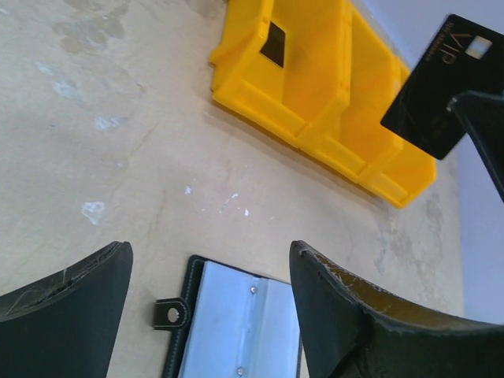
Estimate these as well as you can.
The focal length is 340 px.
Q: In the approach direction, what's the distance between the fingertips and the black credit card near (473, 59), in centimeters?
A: 12 centimeters.
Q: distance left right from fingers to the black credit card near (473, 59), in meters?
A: Right 0.16 meters.
